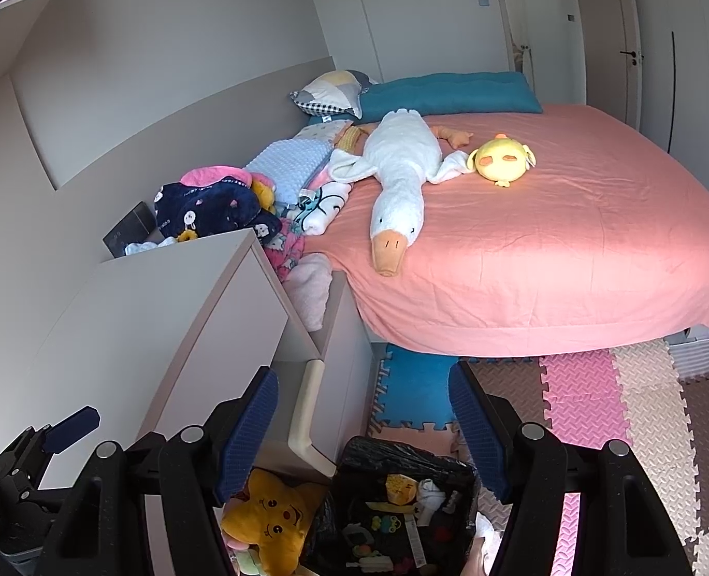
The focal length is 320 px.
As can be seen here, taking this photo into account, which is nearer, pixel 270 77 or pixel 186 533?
pixel 186 533

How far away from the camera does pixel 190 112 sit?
87.1cm

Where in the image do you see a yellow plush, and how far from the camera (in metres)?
(270, 516), 0.668 metres

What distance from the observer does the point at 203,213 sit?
65.1cm

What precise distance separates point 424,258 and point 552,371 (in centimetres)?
59.5

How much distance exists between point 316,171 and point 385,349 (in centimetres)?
67.3

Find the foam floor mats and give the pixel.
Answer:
(648,417)

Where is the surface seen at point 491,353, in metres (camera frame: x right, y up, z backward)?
(0.434, -0.206, -0.930)

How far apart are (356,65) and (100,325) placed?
2.832m

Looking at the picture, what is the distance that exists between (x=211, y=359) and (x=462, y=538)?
617mm

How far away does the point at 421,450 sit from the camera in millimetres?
631

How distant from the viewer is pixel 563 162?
934 millimetres

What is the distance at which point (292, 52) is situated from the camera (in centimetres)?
160.3

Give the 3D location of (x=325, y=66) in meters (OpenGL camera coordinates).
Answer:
(-0.248, 1.800, -2.123)

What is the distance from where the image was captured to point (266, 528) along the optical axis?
2.103 ft

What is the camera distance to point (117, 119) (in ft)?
1.947

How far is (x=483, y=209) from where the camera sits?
0.823 meters

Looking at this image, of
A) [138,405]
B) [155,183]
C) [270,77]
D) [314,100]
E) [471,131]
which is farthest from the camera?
[314,100]

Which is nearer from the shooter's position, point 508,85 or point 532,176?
point 532,176
